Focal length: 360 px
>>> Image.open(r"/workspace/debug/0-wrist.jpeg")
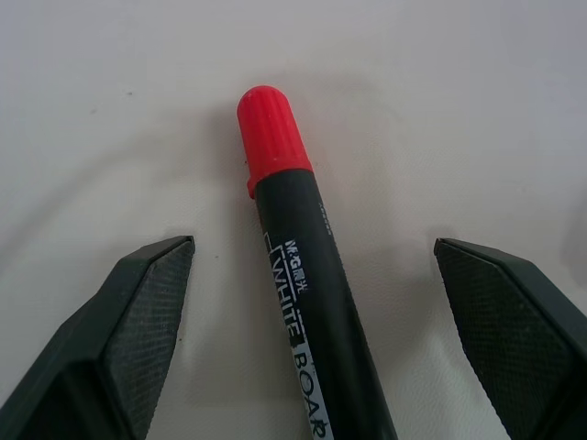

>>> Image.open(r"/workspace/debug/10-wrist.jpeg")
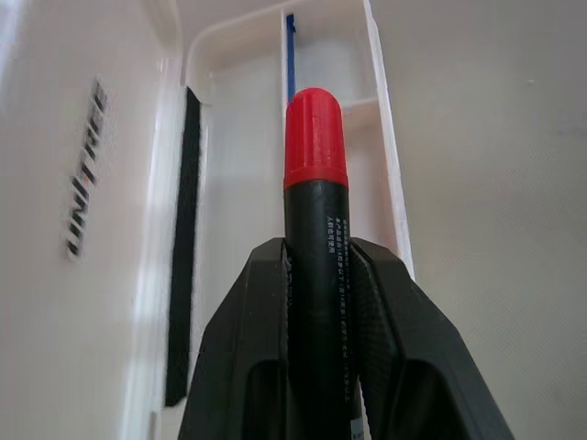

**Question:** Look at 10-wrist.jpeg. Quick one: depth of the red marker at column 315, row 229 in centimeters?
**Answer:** The red marker at column 315, row 229 lies at roughly 8.8cm from the camera.

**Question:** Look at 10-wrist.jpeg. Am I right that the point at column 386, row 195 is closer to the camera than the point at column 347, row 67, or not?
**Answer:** yes

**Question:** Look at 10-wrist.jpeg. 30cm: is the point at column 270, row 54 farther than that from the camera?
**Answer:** no

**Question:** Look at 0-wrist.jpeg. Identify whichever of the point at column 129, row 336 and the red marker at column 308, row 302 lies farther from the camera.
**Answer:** Comparing the red marker at column 308, row 302 and the point at column 129, row 336, the more distant object is the red marker at column 308, row 302.

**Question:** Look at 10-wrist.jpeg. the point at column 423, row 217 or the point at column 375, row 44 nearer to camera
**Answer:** Of the point at column 423, row 217 and the point at column 375, row 44, nearest the camera position is the point at column 423, row 217.

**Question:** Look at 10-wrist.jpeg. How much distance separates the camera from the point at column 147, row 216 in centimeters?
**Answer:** The z-distance from the camera to the point at column 147, row 216 is 14.0cm.

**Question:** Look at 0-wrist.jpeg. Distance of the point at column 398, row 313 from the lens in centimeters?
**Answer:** The point at column 398, row 313 is at a depth of 9.7cm.

